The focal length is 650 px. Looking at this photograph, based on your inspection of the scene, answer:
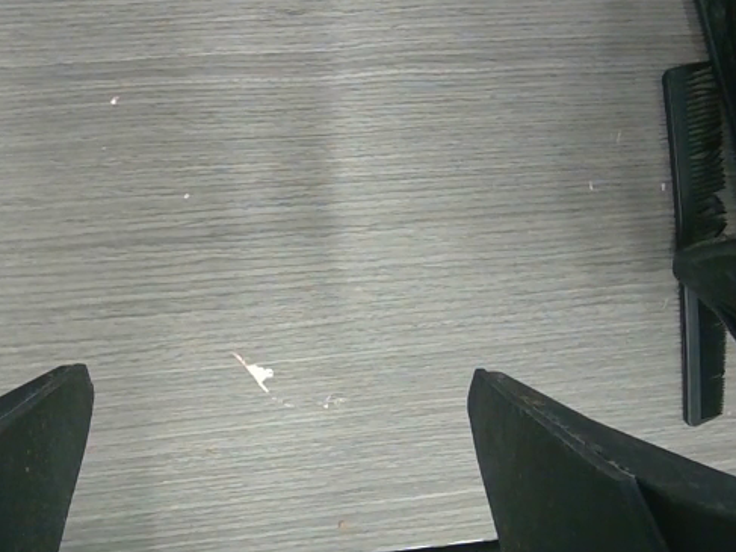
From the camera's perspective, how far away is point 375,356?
29.5 cm

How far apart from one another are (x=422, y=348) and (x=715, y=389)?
15.3cm

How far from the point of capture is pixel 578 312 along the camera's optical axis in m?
0.313

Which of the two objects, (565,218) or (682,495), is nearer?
(682,495)

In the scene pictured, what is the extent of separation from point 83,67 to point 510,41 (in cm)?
17.0

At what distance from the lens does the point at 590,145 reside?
0.970 feet

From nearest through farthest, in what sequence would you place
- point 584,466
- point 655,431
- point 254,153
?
point 584,466 < point 254,153 < point 655,431

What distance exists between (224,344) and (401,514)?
0.123m

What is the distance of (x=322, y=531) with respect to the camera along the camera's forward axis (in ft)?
1.015

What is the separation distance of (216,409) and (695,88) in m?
0.250

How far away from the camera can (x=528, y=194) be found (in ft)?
0.966

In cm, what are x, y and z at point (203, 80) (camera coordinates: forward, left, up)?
(25.2, 6.5, 7.6)

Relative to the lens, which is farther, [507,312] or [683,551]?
[507,312]

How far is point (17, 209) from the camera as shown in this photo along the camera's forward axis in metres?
0.245

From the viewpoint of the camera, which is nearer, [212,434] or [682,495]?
[682,495]

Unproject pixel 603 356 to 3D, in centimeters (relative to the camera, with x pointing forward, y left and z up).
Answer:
(32.2, -11.0, -3.8)

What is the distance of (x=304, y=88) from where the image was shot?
262mm

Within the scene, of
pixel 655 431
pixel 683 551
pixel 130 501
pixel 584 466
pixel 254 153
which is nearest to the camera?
pixel 683 551

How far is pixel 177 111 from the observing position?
0.252 metres

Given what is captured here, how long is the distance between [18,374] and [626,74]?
0.941ft

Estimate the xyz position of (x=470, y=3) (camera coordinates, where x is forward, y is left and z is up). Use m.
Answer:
(0.270, -0.040, 0.108)

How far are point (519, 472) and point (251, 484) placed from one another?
0.202 meters

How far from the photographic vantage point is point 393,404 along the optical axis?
0.992 ft
